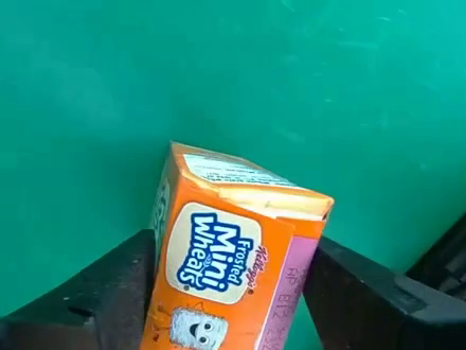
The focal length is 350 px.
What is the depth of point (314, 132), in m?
0.206
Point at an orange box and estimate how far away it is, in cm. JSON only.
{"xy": [239, 222], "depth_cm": 8.3}
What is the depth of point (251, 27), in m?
0.189
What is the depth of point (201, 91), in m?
0.195
